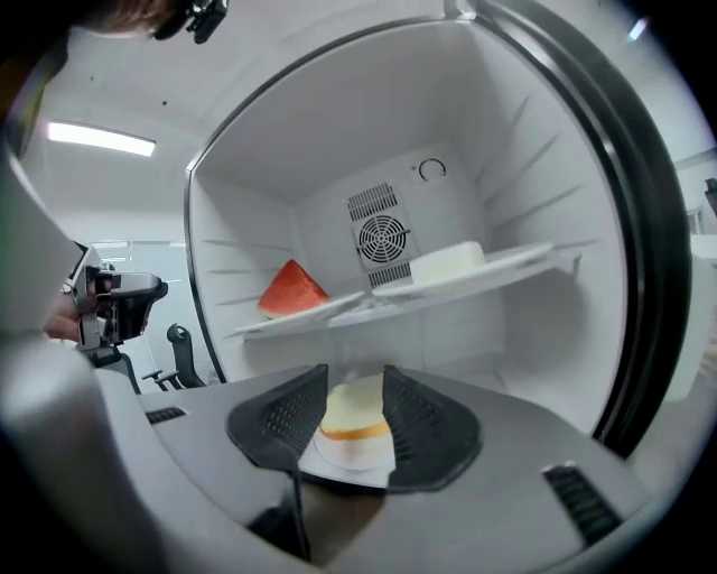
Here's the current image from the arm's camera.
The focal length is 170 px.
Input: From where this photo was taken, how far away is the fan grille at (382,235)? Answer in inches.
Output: 11 in
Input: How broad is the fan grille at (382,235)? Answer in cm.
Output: 8 cm
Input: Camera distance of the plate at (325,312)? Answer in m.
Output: 0.13 m
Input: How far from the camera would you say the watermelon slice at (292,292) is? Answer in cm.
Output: 18 cm
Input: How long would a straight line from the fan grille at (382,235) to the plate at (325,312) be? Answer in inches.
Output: 8 in
